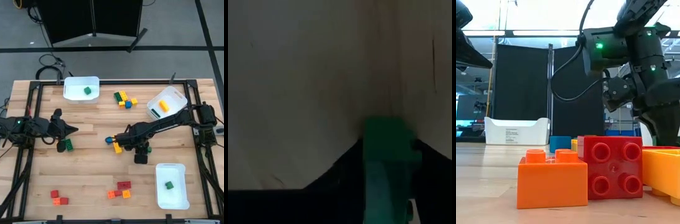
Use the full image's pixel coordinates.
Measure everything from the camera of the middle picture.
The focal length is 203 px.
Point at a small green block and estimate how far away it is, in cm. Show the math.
Location: (385, 149)
Edges: (364, 170), (415, 170)
Size in pixels = 415 − 364 = 51 px
Physical size ≈ 2.0 cm
Depth = focal length × physical size / size in pixels = 203 × 2.0 / 51 = 8.0 cm
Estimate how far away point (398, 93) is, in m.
0.09
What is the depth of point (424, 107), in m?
0.09
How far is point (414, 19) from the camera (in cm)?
7.6
